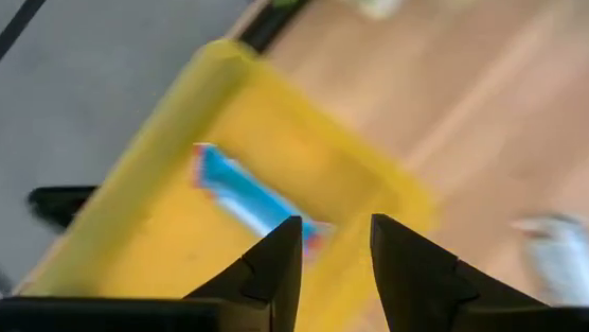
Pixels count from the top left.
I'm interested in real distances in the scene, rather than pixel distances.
### What distance is there between the point at (456, 142) and the point at (408, 304)?
218 millimeters.

### Where along the depth axis is the point at (408, 304), counting from the camera?
72 millimeters.

### So how far is the point at (444, 123) from the point at (121, 234)?
276 millimeters.

### What's the distance between the point at (94, 90) and the point at (5, 37)?
448 millimeters.

### Estimate the distance from the camera to the point at (543, 56).
255 millimeters.

### The point at (444, 123) is how far from the camera?
263 millimeters.

### Need to know the nearer one: the point at (5, 37) or the point at (456, 142).
The point at (456, 142).

